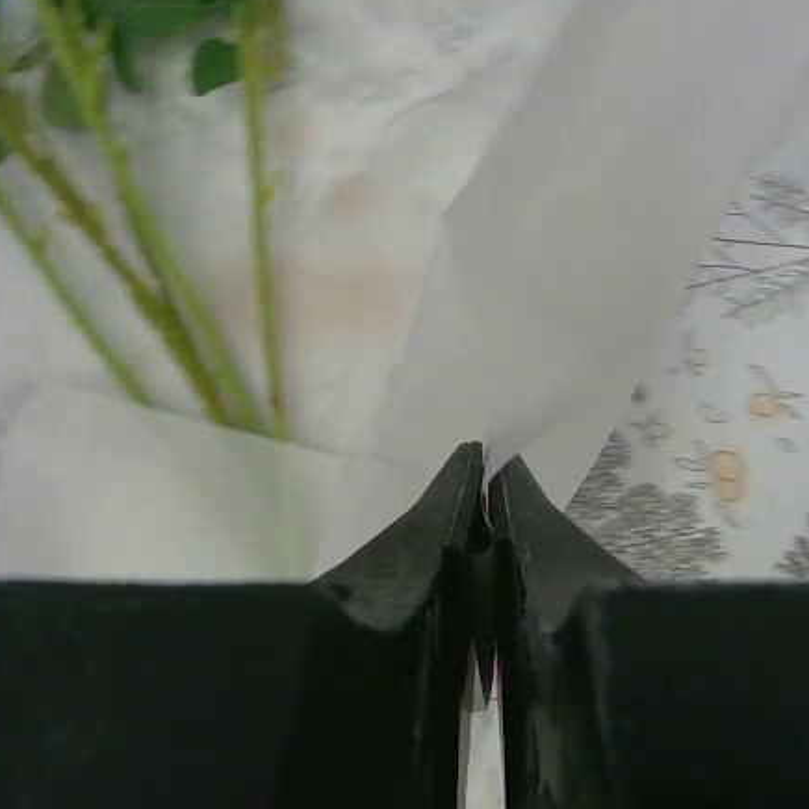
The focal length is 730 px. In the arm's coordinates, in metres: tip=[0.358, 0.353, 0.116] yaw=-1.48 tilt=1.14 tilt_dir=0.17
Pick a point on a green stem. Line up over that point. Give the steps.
Green stem: pixel (249, 28)
Going straight down, the gripper lands at: (481, 466)
Error right in the image ≈ -0.105 m
Error up in the image ≈ 0.184 m
Image right, in the arm's axes = (cos(yaw), sin(yaw)) = (cos(-1.48), sin(-1.48)) = (0.091, -0.996)
Image up, in the arm's axes = (-sin(yaw), cos(yaw)) = (0.996, 0.091)
Move = error right * image right + error up * image up = -0.105 * (0.091, -0.996) + 0.184 * (0.996, 0.091) = (0.174, 0.121) m
Target = tip + move = (0.358, 0.353) + (0.174, 0.121) = (0.532, 0.474) m
Length of the move = sqrt(0.174^2 + 0.121^2) = 0.212 m
Lined up to begin with (within 0.02 m)? 0.212 >= 0.02, so no
